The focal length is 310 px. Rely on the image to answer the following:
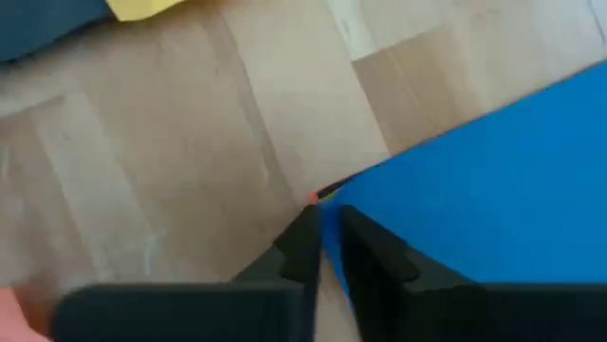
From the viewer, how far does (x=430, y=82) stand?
0.120 metres

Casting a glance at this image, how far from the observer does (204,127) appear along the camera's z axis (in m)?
0.105

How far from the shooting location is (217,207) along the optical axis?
106 mm

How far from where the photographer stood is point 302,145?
0.365 ft

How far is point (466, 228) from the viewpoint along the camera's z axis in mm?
118

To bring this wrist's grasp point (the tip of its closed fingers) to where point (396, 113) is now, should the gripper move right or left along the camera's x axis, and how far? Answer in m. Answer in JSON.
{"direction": "right", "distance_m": 0.025}

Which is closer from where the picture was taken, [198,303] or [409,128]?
[198,303]

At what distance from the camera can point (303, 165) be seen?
0.111m

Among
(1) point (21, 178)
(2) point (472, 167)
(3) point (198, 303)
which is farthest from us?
(2) point (472, 167)

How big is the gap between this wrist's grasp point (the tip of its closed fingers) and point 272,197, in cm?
2.4

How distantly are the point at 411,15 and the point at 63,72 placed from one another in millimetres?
124

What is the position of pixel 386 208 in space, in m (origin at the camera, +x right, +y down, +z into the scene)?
(0.031, 0.013, 0.113)

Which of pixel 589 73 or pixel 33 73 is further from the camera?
pixel 589 73

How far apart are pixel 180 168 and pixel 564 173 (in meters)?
0.150

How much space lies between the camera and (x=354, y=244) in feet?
0.282

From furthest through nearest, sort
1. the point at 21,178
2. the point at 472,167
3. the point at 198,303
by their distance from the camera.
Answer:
1. the point at 472,167
2. the point at 21,178
3. the point at 198,303

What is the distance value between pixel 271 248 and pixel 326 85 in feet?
0.217

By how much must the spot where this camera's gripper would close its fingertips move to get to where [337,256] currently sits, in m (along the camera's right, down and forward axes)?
(0.002, 0.012, 0.003)

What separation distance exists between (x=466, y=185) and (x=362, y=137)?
1.77 inches

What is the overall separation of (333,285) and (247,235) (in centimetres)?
3.7

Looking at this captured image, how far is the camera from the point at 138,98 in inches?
4.01

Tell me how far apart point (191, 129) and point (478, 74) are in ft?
0.372

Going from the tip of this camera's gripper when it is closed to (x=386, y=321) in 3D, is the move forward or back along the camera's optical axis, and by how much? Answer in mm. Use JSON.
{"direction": "back", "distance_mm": 43}

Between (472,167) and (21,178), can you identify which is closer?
(21,178)

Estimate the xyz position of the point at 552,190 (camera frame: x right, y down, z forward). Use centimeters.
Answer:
(10.1, 0.7, 12.4)

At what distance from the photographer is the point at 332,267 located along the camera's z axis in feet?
0.368

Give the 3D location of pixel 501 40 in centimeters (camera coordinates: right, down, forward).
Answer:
(8.1, -5.4, 12.5)
